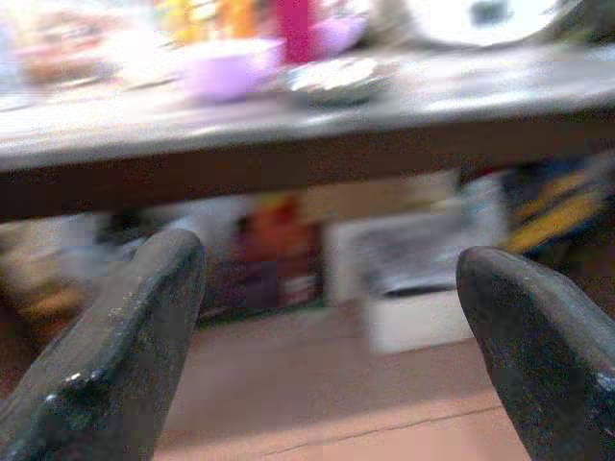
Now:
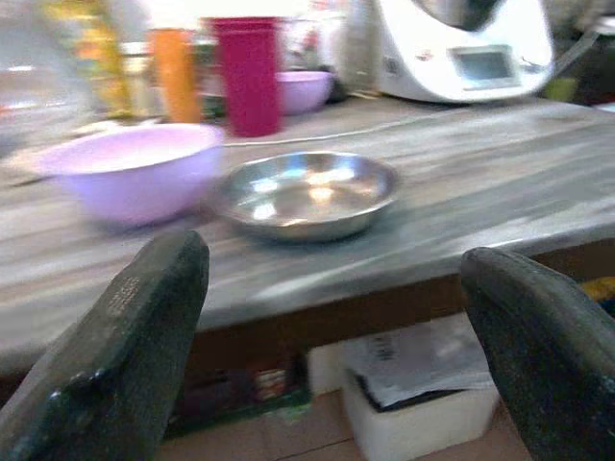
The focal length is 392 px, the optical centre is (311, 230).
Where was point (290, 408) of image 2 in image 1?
[314, 310]
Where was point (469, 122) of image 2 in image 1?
[465, 56]
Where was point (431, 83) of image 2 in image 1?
[438, 28]
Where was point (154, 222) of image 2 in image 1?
[233, 97]
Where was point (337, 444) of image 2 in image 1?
[352, 336]
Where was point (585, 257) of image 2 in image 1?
[510, 123]
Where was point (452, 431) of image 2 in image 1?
[447, 327]
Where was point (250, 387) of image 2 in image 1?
[282, 288]
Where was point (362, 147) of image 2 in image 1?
hidden
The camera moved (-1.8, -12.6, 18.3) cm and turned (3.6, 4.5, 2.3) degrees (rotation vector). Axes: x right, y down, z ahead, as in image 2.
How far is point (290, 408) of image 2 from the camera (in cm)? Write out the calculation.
In image 1: (314, 310)
Lens distortion: small
Without the rotation = (314, 310) rotated by (-3.6, -4.5, -2.3) degrees = (287, 337)
Shift in y = 337 - 408 = -71 px
Pixels from centre = 337 - 230 = 107 px
Depth = (focal length * move down - pixels from centre * move ahead) / shift = (392 * (-12.6) - 107 * 18.3) / (-71) = (-4939.2 - 1958.1) / (-71) = -6897.3 / (-71) = 97.1 cm
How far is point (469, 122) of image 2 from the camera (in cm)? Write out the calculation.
In image 1: (465, 56)
Lens distortion: small
Without the rotation = (465, 56) rotated by (-3.6, -4.5, -2.3) degrees = (421, 84)
Shift in x = 421 - 469 = -48 px
Pixels from centre = 421 - 311 = 110 px
Depth = (focal length * move right - pixels from centre * move ahead) / shift = (392 * (-1.8) - 110 * 18.3) / (-48) = (-705.6 - 2013) / (-48) = -2718.6 / (-48) = 56.6 cm
